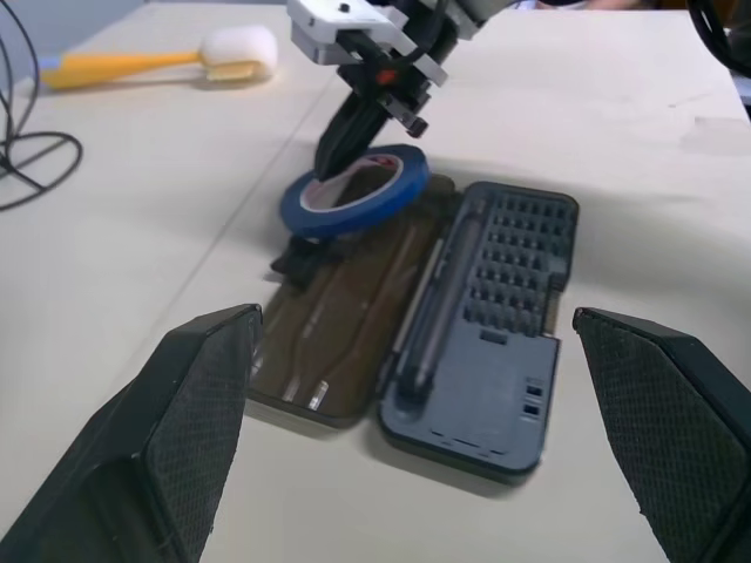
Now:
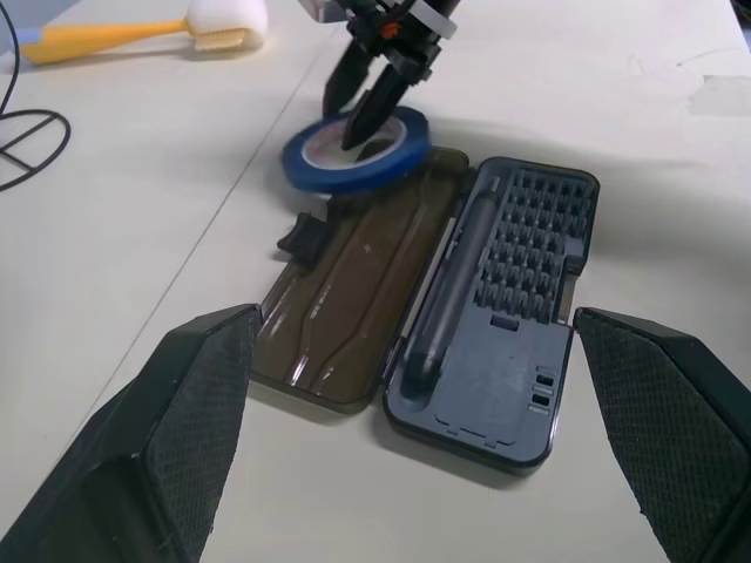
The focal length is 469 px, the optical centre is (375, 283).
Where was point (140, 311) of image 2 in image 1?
[135, 332]
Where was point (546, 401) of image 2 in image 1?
[536, 411]
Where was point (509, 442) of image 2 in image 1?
[502, 451]
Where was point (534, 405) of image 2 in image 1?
[525, 415]
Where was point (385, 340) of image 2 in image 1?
[377, 358]
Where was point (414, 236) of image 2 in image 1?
[405, 257]
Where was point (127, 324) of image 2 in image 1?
[122, 345]
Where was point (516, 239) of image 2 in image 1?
[503, 258]
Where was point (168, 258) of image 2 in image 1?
[163, 281]
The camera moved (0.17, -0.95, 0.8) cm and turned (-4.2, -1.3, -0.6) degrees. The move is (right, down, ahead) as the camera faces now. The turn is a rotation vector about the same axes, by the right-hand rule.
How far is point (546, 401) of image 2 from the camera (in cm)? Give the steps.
In image 1: (536, 411)
Lens distortion: small
Without the rotation = (536, 411) rotated by (4.2, 1.3, 0.6) degrees = (544, 377)
Disparity in y = 377 - 401 = -24 px
Pixels from centre = 377 - 283 = 94 px
Depth = (focal length * move down - pixels from centre * move ahead) / disparity = (469 * (-0.95) - 94 * 0.8) / (-24) = (-445.55 - 75.2) / (-24) = -520.75 / (-24) = 21.7 cm
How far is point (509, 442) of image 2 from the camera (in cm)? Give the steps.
In image 1: (502, 451)
Lens distortion: small
Without the rotation = (502, 451) rotated by (4.2, 1.3, 0.6) degrees = (509, 415)
Disparity in y = 415 - 442 = -27 px
Pixels from centre = 415 - 283 = 132 px
Depth = (focal length * move down - pixels from centre * move ahead) / disparity = (469 * (-0.95) - 132 * 0.8) / (-27) = (-445.55 - 105.6) / (-27) = -551.15 / (-27) = 20.4 cm
